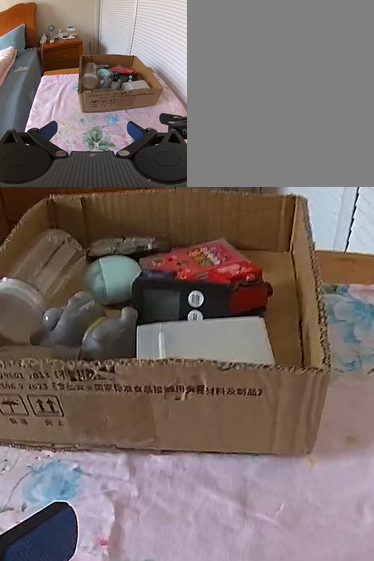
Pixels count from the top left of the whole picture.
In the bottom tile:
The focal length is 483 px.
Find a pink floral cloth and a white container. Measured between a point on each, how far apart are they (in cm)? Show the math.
Pink floral cloth: at (223, 524), depth: about 27.2 cm
White container: at (203, 340), depth: about 29.5 cm
Gap in the image plane: about 10.9 cm
Depth gap = 29.5 - 27.2 = 2.3 cm
Straight-line distance = sqrt(gap in the image plane^2 + depth gap^2) = sqrt(10.9^2 + 2.3^2) = 11.1 cm
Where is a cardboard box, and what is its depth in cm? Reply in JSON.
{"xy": [134, 401], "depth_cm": 26.5}
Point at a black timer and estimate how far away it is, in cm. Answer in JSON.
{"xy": [179, 301], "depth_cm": 32.7}
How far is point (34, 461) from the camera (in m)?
0.30
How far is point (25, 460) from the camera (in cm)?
29.7
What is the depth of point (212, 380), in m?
0.25
